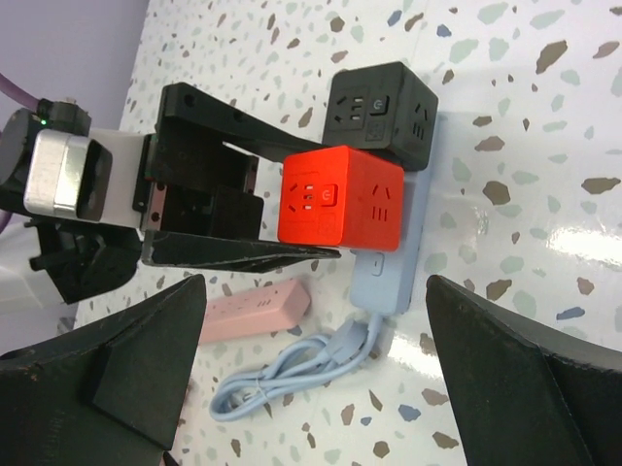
Question: If the gripper moves 220 mm straight forward, do its fingertips overshoot the position level with the pink plug?
Answer: Yes.

Question: Compared to the black socket cube located at (381, 114), is the pink plug more to the left or to the right in this photo?
Answer: Left.

Question: For moving the pink plug to the black socket cube located at (381, 114), state the direction in the image: up or down.
Answer: Up.

